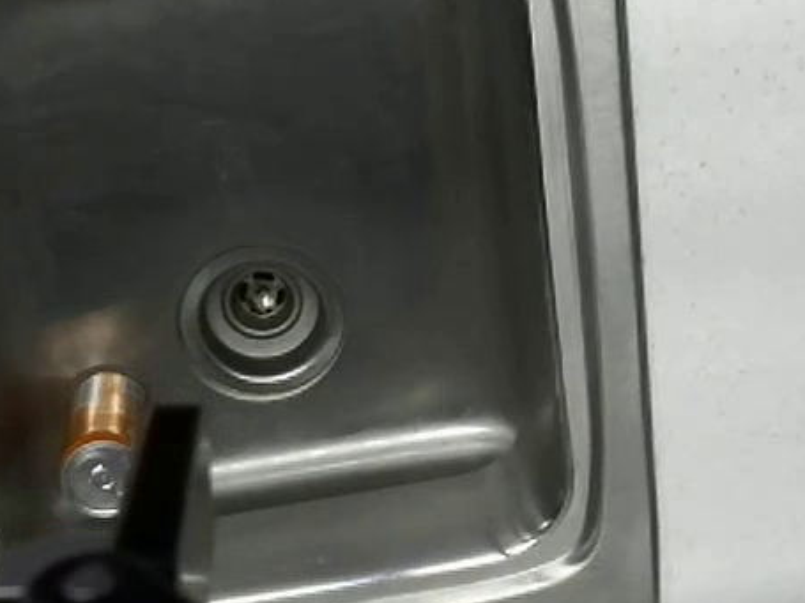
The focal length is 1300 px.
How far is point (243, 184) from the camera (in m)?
0.83
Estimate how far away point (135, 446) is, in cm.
83.7
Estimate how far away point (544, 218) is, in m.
0.74
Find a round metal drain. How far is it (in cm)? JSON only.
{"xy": [257, 305], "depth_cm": 87.8}
